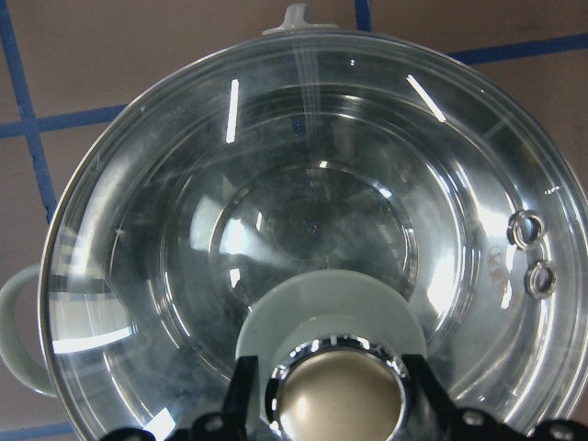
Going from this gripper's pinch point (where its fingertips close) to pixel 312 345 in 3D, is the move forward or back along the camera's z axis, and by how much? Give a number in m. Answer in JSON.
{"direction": "back", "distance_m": 0.026}

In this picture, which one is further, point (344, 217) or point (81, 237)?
point (344, 217)

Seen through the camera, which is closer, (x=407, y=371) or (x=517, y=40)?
(x=407, y=371)

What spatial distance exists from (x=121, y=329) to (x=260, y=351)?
9.1cm

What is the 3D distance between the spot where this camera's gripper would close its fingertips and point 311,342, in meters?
0.03

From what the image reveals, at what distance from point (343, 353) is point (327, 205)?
0.467ft

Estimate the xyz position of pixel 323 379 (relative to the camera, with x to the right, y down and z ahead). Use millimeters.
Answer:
(7, 50, 130)

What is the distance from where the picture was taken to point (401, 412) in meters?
0.13

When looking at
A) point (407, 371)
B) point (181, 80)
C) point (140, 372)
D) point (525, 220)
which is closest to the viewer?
point (407, 371)

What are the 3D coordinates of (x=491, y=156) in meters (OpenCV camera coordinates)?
(0.084, -0.027, 0.187)

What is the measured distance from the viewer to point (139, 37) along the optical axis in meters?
0.28

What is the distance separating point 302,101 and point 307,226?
94mm

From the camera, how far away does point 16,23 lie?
0.28 meters

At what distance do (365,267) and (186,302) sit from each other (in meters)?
0.12

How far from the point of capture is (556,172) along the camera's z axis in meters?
0.17

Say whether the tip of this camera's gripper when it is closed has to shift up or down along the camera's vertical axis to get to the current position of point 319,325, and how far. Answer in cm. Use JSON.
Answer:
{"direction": "up", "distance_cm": 2.4}

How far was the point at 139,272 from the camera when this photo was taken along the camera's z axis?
213 millimetres

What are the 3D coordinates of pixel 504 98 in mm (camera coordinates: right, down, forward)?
(81, -47, 168)

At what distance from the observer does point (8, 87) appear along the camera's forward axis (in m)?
0.29

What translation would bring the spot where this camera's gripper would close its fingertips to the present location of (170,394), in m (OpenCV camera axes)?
(-0.078, 0.032, 0.061)

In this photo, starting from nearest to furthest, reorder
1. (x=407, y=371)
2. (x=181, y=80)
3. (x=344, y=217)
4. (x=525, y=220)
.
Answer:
(x=407, y=371) → (x=181, y=80) → (x=525, y=220) → (x=344, y=217)

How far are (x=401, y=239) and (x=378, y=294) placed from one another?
0.394ft

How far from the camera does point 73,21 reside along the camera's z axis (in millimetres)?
280

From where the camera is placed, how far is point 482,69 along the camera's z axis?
29.2 centimetres

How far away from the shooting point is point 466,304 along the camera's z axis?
0.24m

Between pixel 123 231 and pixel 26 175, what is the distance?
160 mm

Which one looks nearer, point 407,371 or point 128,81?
point 407,371
